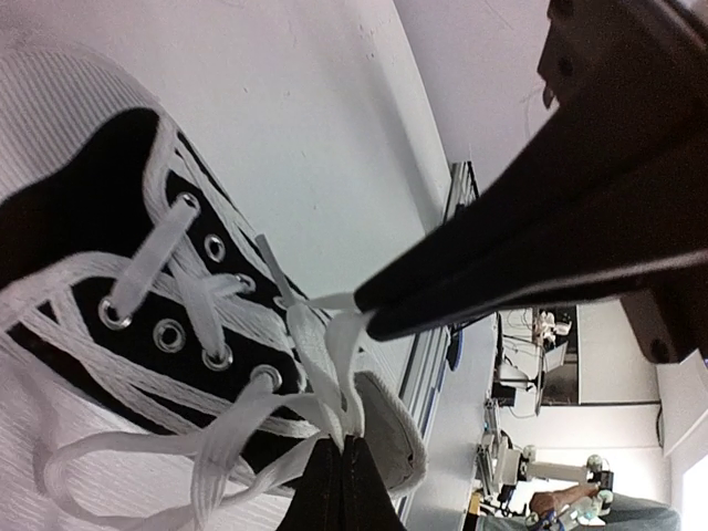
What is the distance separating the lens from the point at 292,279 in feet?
0.741

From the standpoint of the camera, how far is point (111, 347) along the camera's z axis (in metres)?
0.078

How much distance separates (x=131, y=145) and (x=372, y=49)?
33.2 cm

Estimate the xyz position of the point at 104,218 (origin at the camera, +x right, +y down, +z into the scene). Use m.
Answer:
(-0.063, -0.011, 0.085)

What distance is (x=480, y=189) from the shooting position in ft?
2.184

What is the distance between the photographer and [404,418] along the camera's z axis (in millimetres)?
168

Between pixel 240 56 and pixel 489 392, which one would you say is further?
pixel 489 392

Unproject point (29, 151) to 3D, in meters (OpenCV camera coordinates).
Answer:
(-0.077, -0.026, 0.068)

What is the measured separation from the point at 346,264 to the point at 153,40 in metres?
0.202

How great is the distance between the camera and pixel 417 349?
1.338 ft

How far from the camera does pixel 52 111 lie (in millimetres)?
72

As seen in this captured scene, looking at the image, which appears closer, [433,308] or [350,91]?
[433,308]

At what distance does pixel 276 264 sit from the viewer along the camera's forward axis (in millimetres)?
141

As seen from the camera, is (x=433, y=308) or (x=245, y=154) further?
(x=245, y=154)

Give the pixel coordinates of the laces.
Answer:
(321, 343)

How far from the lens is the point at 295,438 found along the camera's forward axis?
0.338ft

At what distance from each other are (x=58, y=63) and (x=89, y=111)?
0.017 m

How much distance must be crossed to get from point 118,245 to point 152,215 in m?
0.014
